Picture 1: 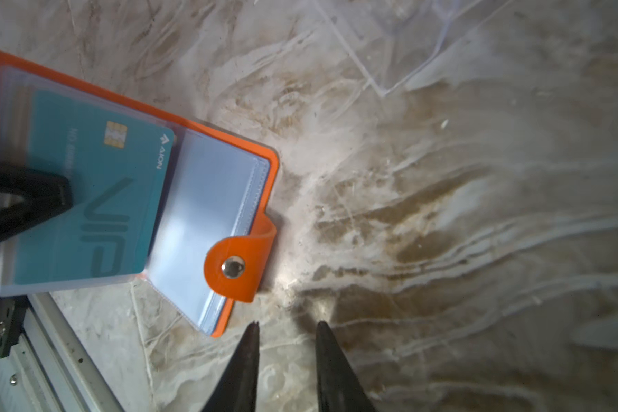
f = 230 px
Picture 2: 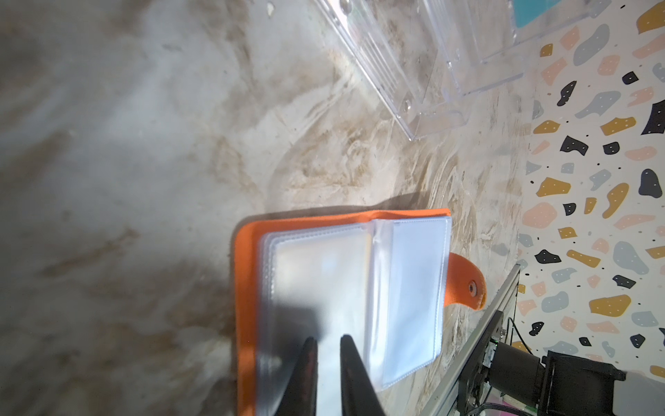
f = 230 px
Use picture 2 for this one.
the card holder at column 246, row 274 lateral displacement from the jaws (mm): left 28
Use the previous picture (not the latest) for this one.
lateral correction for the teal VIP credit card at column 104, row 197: left
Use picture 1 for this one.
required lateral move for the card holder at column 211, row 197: left
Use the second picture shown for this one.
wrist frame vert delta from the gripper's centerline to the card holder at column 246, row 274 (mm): up 35
